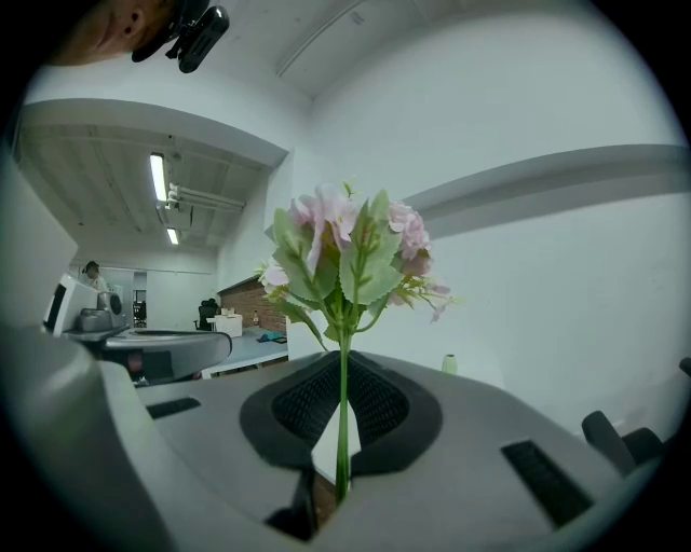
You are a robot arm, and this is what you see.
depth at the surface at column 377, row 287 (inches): 4
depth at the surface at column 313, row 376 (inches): 3
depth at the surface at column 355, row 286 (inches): 4
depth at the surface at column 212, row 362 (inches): 4
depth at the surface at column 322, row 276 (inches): 4
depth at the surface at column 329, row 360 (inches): 4
